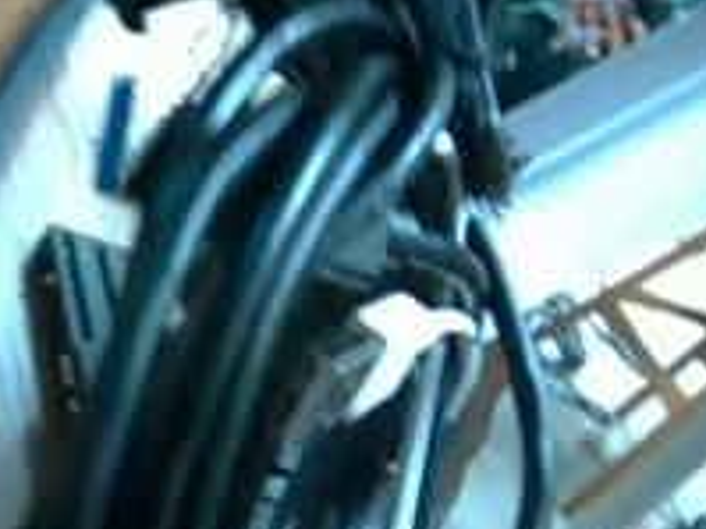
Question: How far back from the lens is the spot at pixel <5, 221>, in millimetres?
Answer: roughly 627 mm

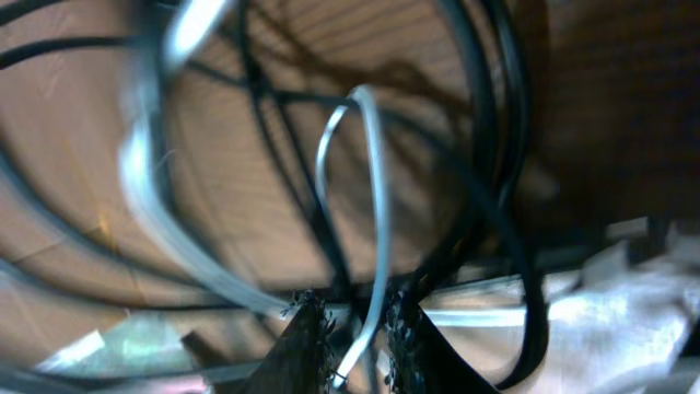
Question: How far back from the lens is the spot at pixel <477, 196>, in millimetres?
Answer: roughly 97 mm

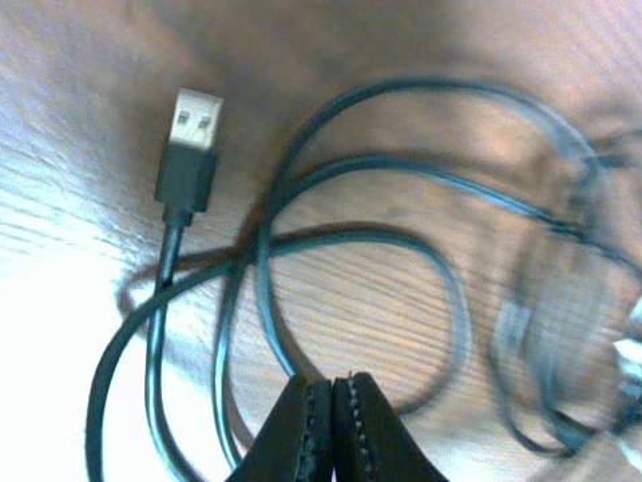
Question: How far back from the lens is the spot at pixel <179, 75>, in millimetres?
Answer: roughly 113 mm

